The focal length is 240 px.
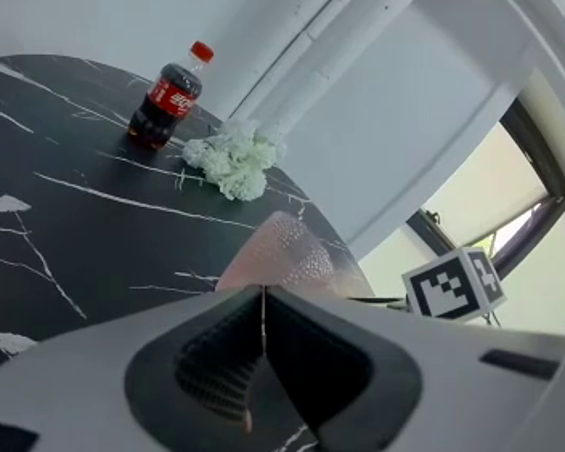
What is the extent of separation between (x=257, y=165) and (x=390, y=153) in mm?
755

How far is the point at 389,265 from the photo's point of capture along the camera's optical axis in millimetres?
1482

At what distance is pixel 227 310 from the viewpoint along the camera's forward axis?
0.090 m

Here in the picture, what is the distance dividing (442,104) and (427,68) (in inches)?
6.22

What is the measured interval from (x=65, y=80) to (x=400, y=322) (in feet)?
1.476

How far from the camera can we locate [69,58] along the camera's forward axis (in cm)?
26.1

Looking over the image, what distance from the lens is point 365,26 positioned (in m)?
0.567

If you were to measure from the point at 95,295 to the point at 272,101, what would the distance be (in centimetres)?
74.1

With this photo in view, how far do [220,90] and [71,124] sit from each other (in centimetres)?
63.6

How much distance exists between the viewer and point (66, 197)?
16.3 cm

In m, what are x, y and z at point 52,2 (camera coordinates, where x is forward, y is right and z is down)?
(0.219, -0.463, -0.426)

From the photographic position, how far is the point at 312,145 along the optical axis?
3.038 ft

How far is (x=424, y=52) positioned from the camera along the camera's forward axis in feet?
2.381

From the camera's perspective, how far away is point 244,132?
329 mm

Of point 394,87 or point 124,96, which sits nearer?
point 124,96

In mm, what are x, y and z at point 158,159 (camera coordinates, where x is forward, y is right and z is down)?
(301, -174, -89)

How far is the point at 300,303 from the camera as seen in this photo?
98 mm

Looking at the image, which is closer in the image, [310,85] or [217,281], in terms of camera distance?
[217,281]

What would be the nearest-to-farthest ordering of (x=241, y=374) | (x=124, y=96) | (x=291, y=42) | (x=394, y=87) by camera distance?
(x=241, y=374), (x=124, y=96), (x=291, y=42), (x=394, y=87)

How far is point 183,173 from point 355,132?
77.0cm

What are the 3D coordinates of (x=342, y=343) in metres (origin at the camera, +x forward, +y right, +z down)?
(0.075, 0.019, 0.037)

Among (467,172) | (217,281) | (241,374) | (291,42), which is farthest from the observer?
(467,172)

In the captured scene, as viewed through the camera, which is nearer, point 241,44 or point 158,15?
point 158,15
